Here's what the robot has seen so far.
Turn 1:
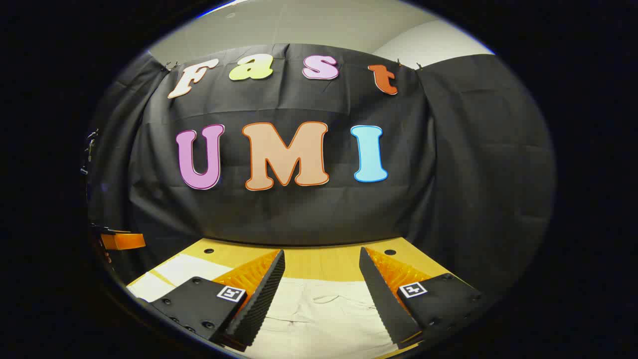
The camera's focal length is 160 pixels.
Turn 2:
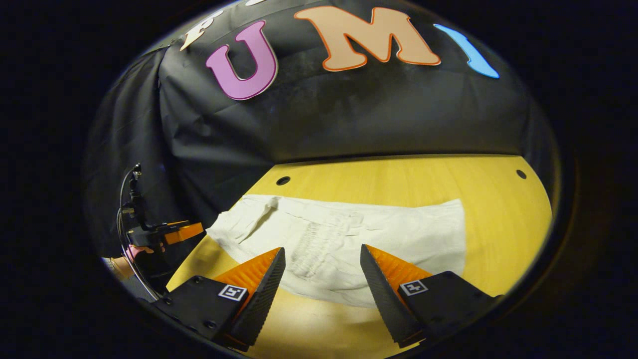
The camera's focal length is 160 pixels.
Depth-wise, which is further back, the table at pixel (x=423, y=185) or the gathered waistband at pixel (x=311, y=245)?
The table is deeper.
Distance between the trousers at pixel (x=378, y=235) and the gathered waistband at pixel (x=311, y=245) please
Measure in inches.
Looks like 5 in.
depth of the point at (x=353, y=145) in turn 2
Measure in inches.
19 in from the camera.
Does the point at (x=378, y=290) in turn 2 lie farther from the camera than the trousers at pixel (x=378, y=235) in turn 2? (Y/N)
N
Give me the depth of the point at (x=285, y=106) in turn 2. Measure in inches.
Looks like 16 in.
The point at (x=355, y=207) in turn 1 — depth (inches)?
The depth is 28 in.
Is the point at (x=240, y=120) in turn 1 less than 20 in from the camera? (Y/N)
N
